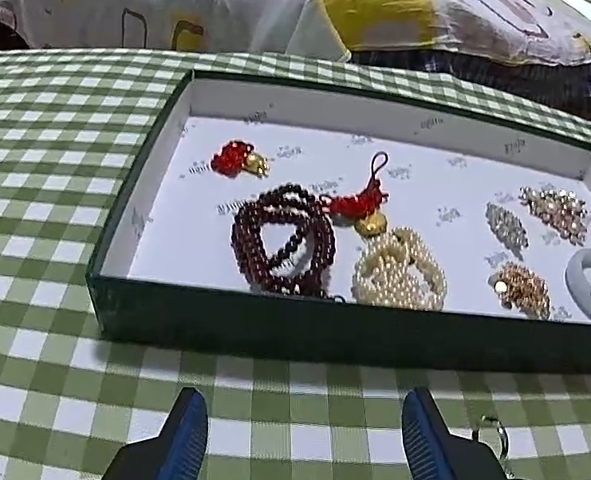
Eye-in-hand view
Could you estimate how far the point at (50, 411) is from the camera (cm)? 15.7 centimetres
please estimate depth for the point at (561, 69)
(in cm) 102.9 centimetres
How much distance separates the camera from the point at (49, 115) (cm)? 33.0 centimetres
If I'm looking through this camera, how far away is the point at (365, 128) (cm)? 35.1 centimetres
